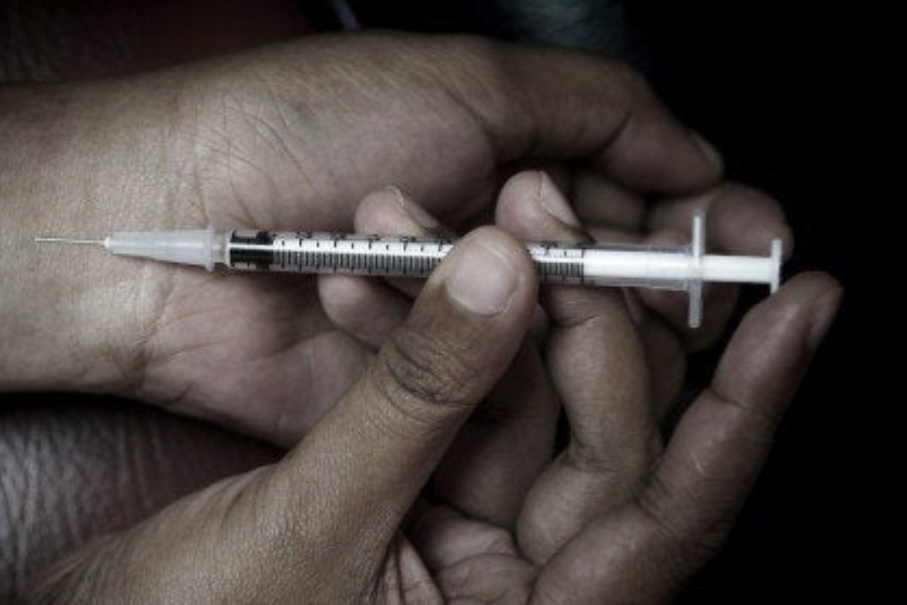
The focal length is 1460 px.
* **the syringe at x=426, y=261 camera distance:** 241 mm
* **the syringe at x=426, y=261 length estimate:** 122 mm
